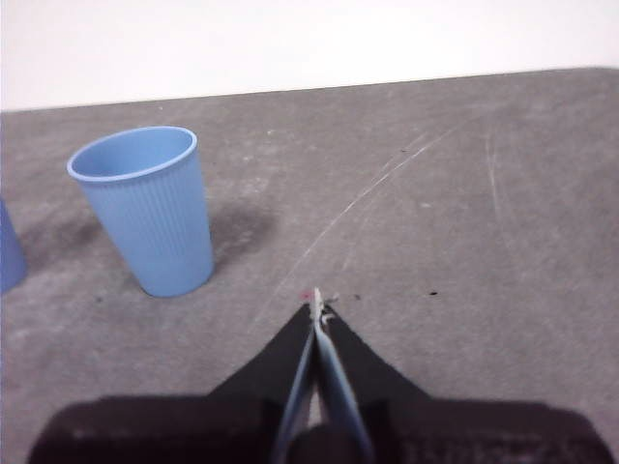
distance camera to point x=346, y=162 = 48cm
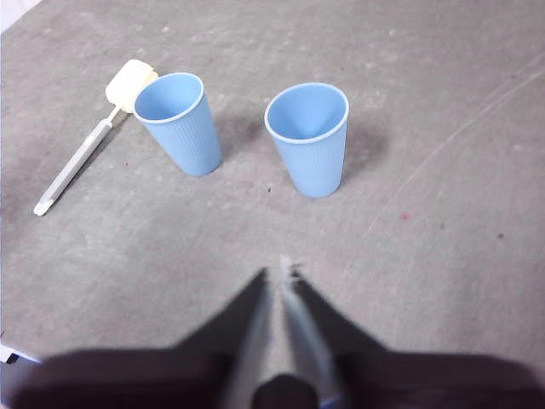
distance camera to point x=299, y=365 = 10cm
